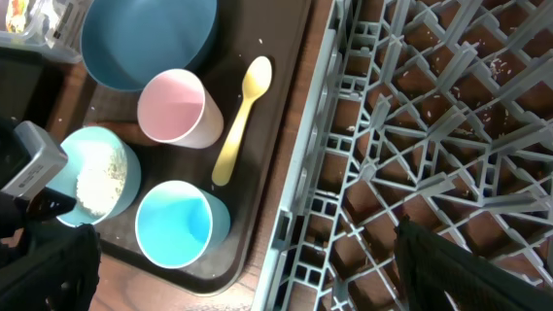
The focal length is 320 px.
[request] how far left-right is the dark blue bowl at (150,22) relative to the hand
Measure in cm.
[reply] 13.6 to the left
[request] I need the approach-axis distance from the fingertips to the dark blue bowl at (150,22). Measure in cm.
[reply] 41.4
